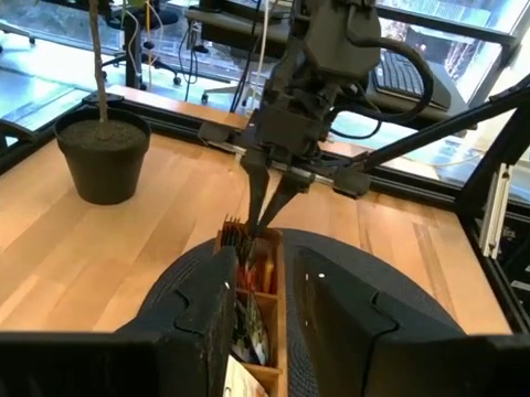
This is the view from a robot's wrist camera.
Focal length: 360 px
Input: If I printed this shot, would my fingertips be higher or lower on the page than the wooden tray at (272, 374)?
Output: higher
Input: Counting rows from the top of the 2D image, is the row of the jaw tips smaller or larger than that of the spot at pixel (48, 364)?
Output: smaller
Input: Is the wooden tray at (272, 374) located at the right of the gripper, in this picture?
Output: yes
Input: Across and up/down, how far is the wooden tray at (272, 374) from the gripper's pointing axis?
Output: right 2.2 cm, down 18.1 cm
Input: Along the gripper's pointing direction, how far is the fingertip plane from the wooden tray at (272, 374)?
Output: 13.4 cm
